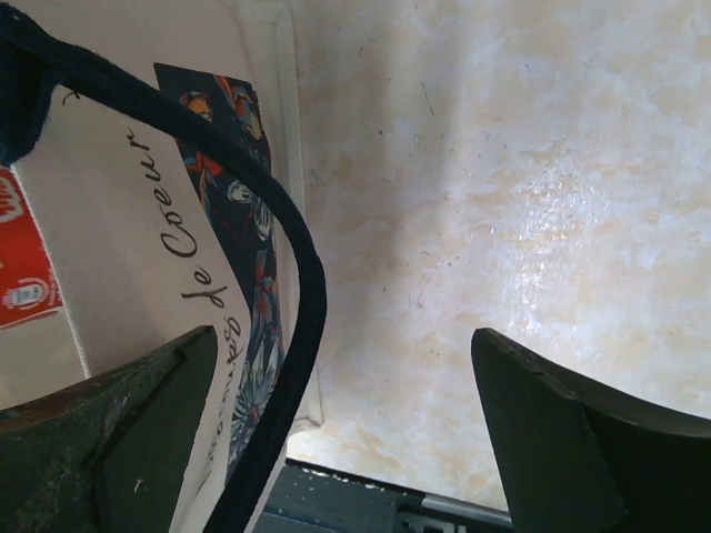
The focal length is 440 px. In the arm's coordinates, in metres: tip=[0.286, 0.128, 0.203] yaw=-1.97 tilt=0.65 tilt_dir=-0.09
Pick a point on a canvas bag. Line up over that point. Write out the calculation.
Canvas bag: pixel (144, 274)
Where the gripper would land: (404, 234)
Gap right in the image ~ -0.063 m
Gap up in the image ~ 0.019 m (as if seen from straight overhead; perspective puts the point's pixel below the landing spot)
Image right, in the arm's axes = (cos(yaw), sin(yaw)) = (cos(-1.97), sin(-1.97)) = (-0.389, -0.921)
Image up, in the arm's axes = (-sin(yaw), cos(yaw)) = (0.921, -0.389)
Move = gap right * image right + gap up * image up = -0.063 * (-0.389, -0.921) + 0.019 * (0.921, -0.389) = (0.042, 0.051) m
Target = tip + move = (0.286, 0.128) + (0.042, 0.051) = (0.328, 0.179) m
Distance to move = sqrt(0.042**2 + 0.051**2) = 0.066 m
Lined up already (within 0.02 m)? 0.066 >= 0.02, so no
